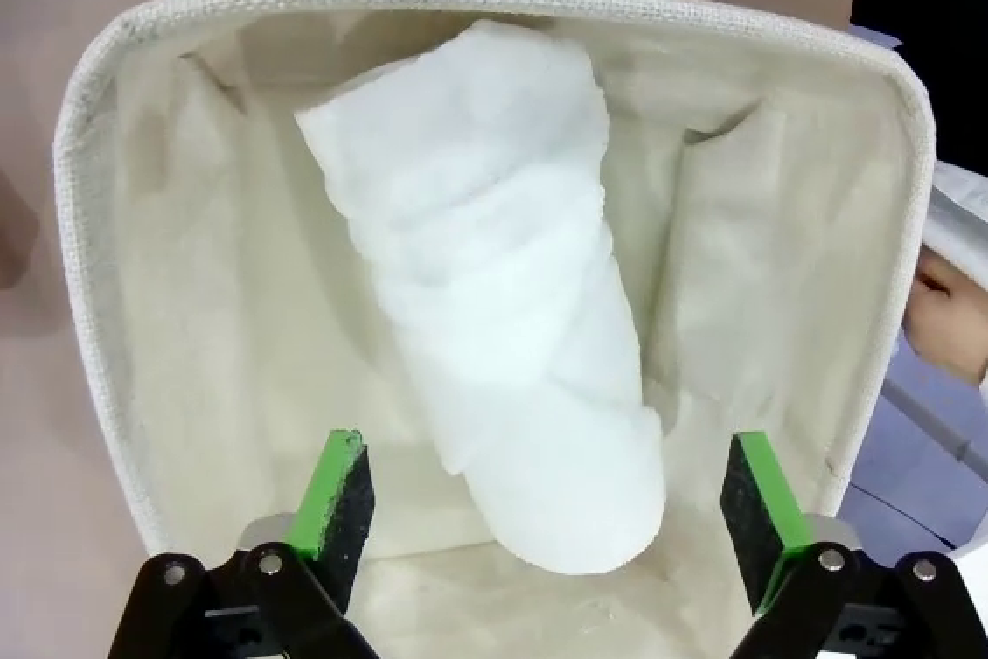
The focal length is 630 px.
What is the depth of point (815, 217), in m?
0.214
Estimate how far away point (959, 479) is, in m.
1.962
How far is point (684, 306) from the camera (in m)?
0.275
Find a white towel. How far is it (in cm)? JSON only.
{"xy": [507, 284], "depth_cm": 16.9}
